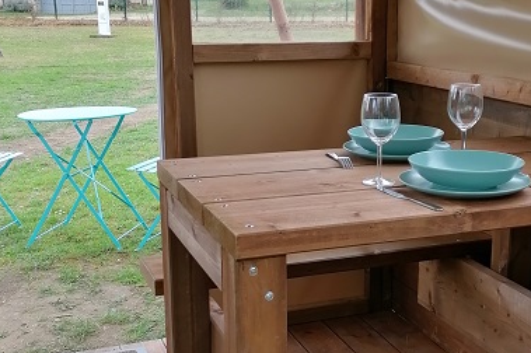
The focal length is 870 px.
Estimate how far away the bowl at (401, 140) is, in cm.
208.9
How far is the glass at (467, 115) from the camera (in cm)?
191.7
